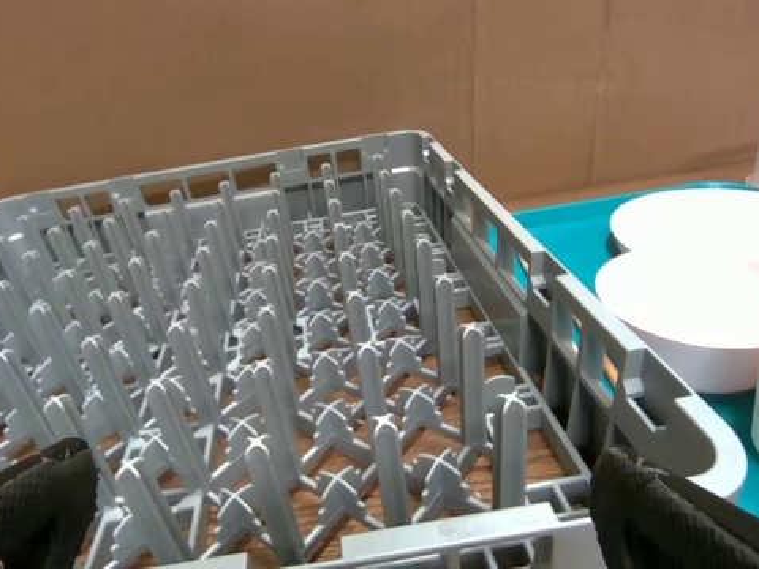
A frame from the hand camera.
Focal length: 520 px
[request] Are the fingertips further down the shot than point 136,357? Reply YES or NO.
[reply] YES
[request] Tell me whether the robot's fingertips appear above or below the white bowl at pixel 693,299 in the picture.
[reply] below
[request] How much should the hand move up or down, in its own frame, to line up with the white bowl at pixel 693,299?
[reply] 9.8 centimeters down
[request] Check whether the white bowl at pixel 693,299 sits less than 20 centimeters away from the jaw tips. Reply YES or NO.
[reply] NO
